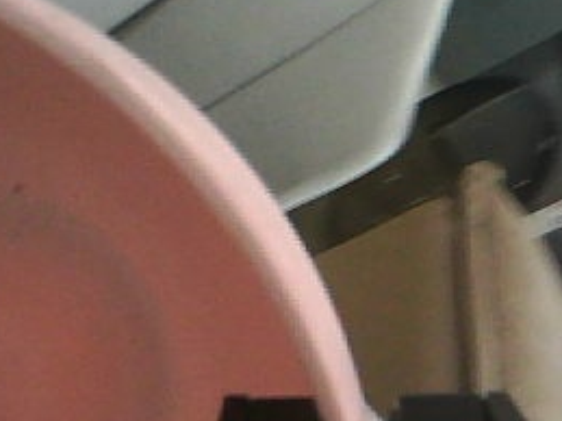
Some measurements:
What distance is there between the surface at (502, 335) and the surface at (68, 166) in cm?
136.8

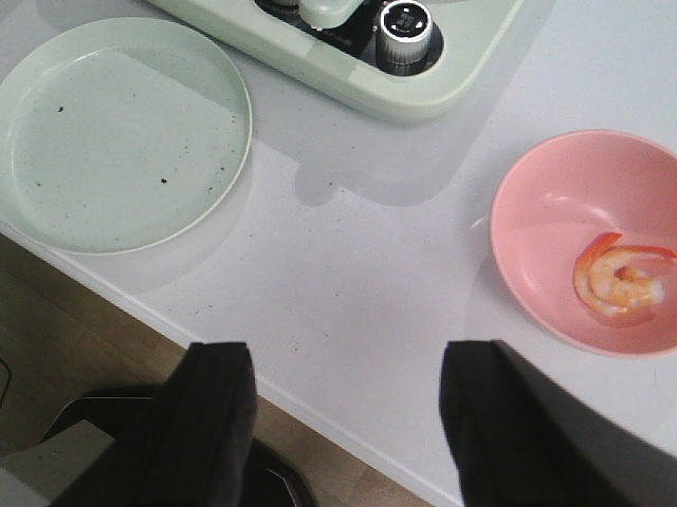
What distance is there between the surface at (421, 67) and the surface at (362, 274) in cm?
13.7

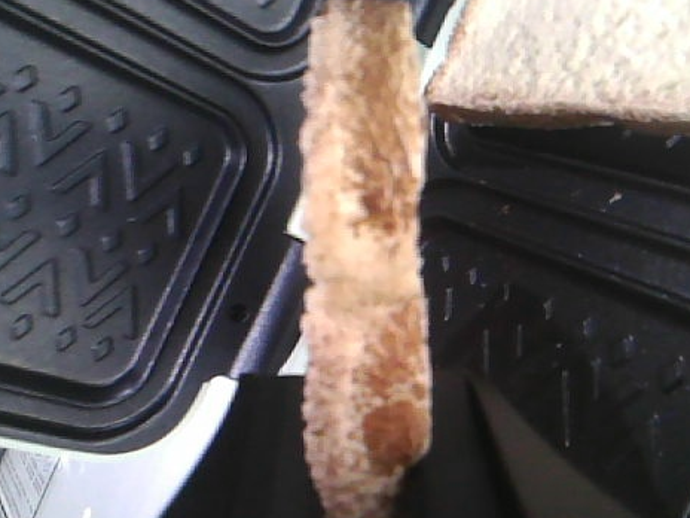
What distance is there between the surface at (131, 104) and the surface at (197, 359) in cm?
8.3

